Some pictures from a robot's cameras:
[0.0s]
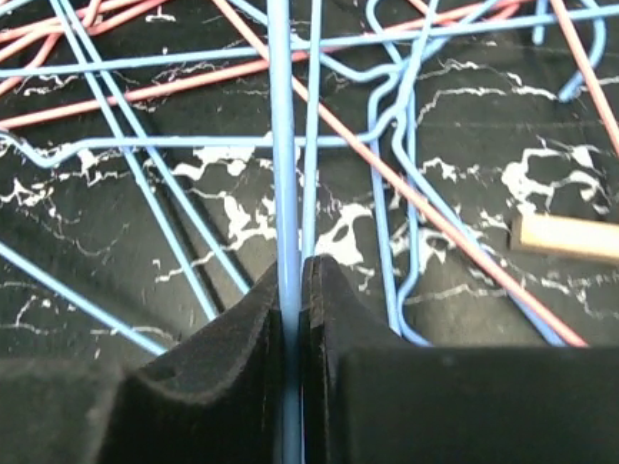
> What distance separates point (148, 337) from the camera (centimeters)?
around 26.3 cm
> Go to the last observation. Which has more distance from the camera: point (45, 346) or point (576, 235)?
point (45, 346)
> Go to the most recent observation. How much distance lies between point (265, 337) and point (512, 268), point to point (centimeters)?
around 17.0 cm
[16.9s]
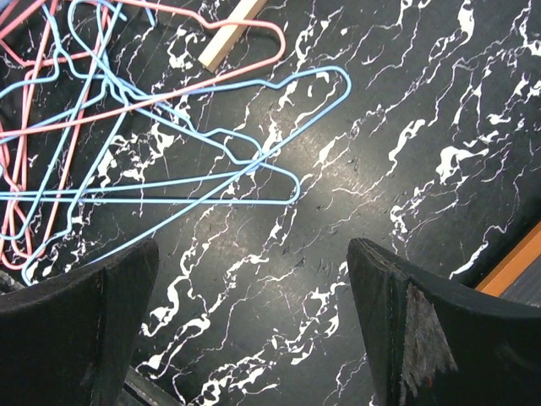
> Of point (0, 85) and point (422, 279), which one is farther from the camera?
point (0, 85)
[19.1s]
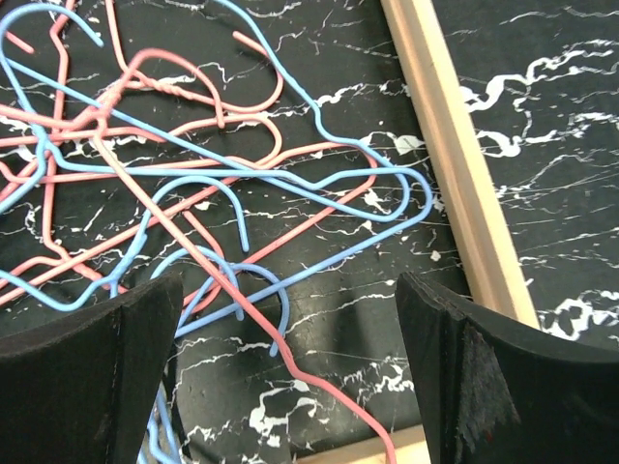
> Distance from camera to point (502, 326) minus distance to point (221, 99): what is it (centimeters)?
around -16.9 cm
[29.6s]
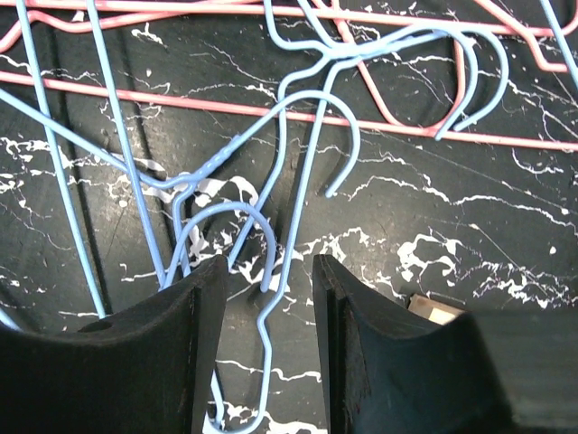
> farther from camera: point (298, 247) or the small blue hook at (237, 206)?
point (298, 247)
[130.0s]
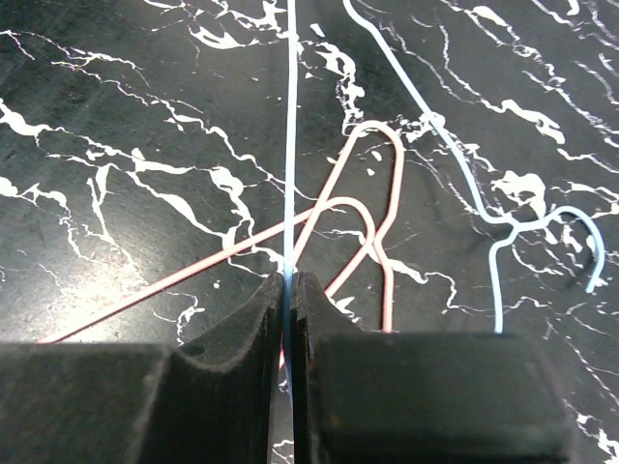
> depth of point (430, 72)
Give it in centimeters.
around 25.4 cm
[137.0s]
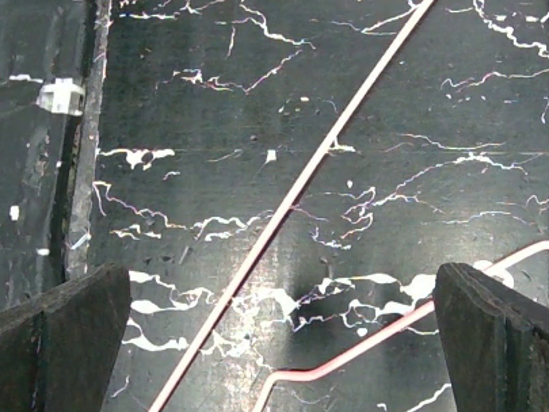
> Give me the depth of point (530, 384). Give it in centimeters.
around 8.8 cm
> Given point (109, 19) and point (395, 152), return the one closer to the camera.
point (395, 152)
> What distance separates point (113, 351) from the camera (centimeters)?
around 13.9 cm
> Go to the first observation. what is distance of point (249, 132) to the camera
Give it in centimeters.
around 26.8 cm
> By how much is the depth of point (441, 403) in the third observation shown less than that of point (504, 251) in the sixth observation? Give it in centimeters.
14.1 cm
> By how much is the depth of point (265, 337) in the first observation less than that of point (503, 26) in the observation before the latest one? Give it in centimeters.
17.6 cm
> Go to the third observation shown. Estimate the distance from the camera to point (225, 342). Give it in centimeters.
around 22.5 cm
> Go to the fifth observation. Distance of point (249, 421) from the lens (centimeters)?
around 6.9 cm
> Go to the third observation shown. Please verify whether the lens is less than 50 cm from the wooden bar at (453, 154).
yes
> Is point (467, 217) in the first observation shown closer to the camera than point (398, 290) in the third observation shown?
no
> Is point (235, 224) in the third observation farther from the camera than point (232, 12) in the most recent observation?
no
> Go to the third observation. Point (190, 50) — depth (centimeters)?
around 26.3 cm
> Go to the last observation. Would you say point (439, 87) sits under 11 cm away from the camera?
no
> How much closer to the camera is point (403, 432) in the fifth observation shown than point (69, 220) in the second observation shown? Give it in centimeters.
31.4 cm
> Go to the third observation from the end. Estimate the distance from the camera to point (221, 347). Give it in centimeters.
around 21.3 cm
